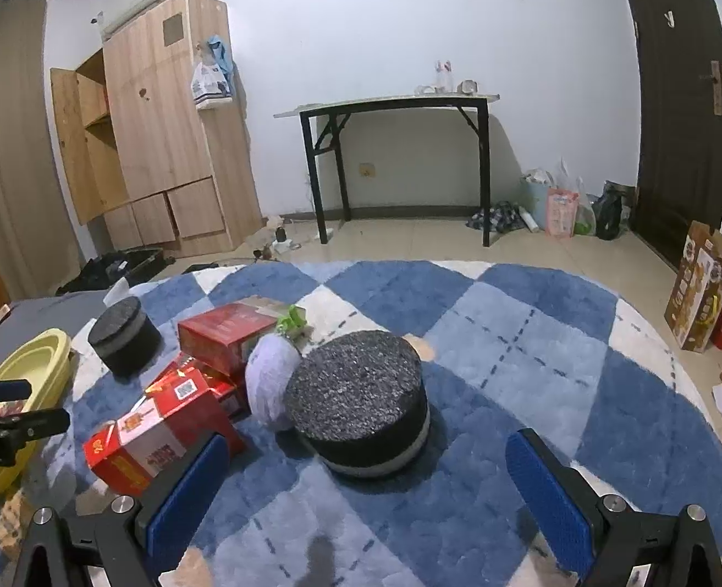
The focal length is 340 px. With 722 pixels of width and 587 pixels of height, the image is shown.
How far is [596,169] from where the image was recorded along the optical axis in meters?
1.602

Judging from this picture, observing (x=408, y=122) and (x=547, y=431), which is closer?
(x=547, y=431)

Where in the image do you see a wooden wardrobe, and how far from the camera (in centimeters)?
(158, 140), 175.1 centimeters

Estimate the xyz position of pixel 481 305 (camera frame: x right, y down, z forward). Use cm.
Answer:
(8.8, 0.8, 24.3)

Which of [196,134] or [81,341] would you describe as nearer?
[81,341]

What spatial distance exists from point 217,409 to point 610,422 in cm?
21.0

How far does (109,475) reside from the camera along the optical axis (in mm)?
131

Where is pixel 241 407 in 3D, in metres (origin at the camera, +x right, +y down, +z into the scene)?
(-0.074, 0.069, 0.196)

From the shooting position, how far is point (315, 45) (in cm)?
168.9

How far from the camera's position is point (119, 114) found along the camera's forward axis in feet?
5.473

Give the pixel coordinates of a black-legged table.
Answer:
(395, 104)

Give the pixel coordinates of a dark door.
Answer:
[681, 100]

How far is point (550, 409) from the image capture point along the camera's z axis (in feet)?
0.511

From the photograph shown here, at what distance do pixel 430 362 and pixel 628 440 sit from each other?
0.128 m

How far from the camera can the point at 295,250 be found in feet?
6.254

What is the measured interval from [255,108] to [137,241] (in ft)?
4.243

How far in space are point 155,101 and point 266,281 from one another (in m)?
2.101

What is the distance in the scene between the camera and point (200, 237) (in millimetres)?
2084

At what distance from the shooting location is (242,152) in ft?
6.836

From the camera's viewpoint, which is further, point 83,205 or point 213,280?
point 83,205
